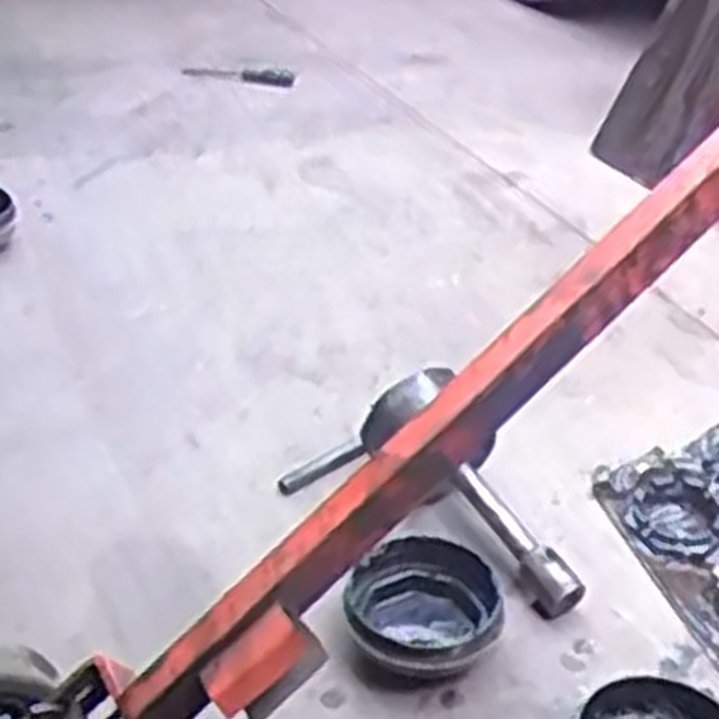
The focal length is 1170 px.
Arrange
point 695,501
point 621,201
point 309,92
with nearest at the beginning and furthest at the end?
point 695,501
point 621,201
point 309,92

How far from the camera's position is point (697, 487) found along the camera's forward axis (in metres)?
1.396

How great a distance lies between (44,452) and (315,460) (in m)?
0.333

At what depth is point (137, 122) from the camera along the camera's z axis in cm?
222.8

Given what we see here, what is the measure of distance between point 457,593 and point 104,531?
1.338 feet

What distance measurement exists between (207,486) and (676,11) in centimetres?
123.5

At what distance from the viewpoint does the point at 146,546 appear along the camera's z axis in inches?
52.41

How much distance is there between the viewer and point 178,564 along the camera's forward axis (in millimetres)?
1312

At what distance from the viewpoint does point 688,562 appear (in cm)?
131.2

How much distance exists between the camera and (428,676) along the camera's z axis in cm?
117.4

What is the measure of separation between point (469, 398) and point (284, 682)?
256 mm

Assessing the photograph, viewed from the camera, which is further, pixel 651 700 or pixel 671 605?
pixel 671 605

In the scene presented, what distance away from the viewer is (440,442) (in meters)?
0.888

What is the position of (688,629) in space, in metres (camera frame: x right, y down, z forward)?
(0.351, 0.288, 1.244)

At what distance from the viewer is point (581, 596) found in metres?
1.262

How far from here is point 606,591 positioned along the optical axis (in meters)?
1.284

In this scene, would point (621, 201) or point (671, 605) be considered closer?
point (671, 605)

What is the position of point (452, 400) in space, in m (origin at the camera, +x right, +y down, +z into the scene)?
(0.071, 0.031, 0.880)

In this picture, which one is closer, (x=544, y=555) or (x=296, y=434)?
(x=544, y=555)

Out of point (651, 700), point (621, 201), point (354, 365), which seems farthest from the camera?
point (621, 201)

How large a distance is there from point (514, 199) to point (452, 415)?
4.124ft

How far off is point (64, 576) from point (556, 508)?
56.3 centimetres

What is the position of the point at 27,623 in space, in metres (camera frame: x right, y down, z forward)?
(-0.346, 0.275, 1.234)
